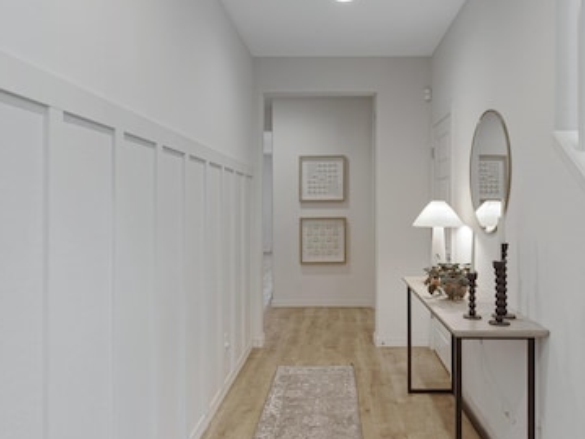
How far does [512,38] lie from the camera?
2689 millimetres

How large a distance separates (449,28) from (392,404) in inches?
106

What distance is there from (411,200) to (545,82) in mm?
2916

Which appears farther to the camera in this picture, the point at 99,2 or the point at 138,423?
the point at 138,423

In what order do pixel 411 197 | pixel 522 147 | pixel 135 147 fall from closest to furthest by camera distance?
1. pixel 135 147
2. pixel 522 147
3. pixel 411 197

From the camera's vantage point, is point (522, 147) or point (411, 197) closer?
point (522, 147)

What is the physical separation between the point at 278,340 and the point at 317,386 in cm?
143

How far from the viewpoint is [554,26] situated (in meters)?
2.14

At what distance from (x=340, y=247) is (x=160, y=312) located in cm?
489

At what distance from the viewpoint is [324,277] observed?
716 centimetres

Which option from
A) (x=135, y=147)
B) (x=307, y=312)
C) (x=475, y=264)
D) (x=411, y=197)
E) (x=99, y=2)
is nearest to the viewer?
(x=99, y=2)

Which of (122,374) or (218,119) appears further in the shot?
(218,119)

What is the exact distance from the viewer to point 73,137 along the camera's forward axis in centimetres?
163

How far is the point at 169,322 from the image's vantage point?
2543 mm

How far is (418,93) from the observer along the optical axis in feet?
16.8

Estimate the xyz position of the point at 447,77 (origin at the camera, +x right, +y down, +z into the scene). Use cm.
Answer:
(118, -108, 429)

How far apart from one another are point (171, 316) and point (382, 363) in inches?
97.3

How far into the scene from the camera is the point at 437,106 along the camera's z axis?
4.71 meters

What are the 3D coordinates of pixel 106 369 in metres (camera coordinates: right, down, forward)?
(-0.57, 0.46, 1.86)

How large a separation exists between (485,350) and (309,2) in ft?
7.81

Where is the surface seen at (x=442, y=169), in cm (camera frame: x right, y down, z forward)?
(118, -39, 446)

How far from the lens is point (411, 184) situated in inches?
203

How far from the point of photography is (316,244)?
717 centimetres
